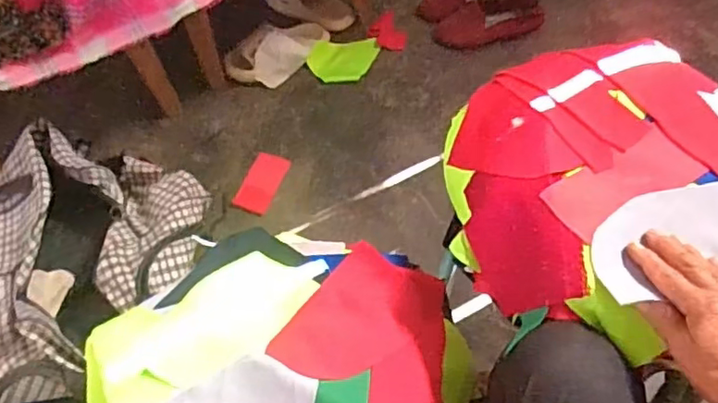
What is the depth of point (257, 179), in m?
1.165
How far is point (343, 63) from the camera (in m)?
1.310
